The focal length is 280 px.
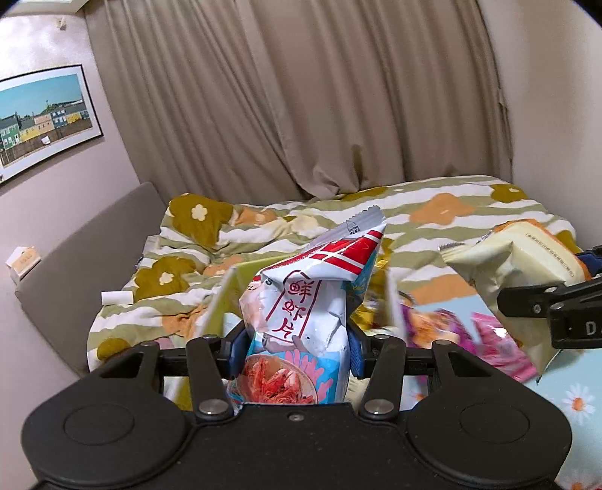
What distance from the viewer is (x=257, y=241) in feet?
3.799

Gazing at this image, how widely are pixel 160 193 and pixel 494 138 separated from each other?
1.961 meters

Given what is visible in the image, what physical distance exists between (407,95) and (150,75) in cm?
136.6

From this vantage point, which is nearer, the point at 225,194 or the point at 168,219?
the point at 168,219

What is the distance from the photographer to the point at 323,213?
47.66 inches

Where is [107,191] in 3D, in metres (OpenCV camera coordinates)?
(-1.018, -0.381, 1.229)

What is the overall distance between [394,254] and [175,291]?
0.779 meters

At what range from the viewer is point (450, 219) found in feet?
3.013

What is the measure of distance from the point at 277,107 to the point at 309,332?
1.288 meters

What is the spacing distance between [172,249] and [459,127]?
1.535 m

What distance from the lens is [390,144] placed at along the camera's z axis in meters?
1.274

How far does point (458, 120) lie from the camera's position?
3.690ft

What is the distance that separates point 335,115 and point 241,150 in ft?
1.737

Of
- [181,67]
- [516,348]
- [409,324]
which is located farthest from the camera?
[181,67]

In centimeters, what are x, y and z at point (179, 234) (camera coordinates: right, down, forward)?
(-54.0, -12.7, 121.8)

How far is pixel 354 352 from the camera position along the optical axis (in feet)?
0.377

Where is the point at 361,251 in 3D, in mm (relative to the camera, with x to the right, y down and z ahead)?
(29, -5, 122)

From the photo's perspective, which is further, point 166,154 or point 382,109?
point 166,154

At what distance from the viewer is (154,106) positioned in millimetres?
1247

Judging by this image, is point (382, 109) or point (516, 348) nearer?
point (516, 348)

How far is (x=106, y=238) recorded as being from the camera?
1097 mm

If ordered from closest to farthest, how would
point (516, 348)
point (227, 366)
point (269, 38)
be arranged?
point (227, 366) → point (516, 348) → point (269, 38)

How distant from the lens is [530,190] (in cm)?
101.5
